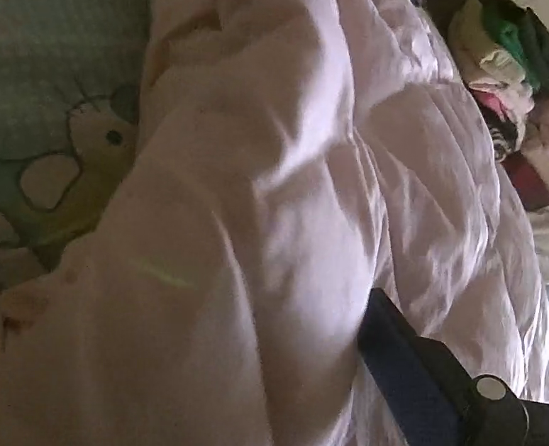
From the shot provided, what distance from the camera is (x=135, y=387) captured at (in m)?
0.07

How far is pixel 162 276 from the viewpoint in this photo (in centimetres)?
7.2

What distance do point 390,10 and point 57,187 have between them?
6.37 inches

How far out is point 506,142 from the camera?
5.107 ft

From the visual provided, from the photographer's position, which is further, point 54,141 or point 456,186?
point 456,186

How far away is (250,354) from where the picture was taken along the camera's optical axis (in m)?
0.08

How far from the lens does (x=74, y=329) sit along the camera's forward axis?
6.7cm

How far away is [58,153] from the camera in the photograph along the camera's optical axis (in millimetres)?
125

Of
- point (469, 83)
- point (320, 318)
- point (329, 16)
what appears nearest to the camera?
point (320, 318)

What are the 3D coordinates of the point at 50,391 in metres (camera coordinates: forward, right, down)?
(0.062, -0.035, 0.029)

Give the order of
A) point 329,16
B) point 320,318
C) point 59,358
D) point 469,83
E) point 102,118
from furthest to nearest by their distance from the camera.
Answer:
point 469,83 → point 102,118 → point 329,16 → point 320,318 → point 59,358

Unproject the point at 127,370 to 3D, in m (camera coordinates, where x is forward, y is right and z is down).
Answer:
(0.065, -0.023, 0.025)

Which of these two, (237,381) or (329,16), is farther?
(329,16)

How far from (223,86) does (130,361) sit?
61 mm

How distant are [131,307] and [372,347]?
0.06m

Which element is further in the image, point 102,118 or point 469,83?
point 469,83

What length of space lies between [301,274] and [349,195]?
29 millimetres

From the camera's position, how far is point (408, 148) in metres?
0.15

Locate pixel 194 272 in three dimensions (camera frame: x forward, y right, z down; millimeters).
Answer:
(73, -13, 8)

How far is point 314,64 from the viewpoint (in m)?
0.10

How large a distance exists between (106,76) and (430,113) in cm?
12.8

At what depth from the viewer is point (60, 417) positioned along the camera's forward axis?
6.0cm
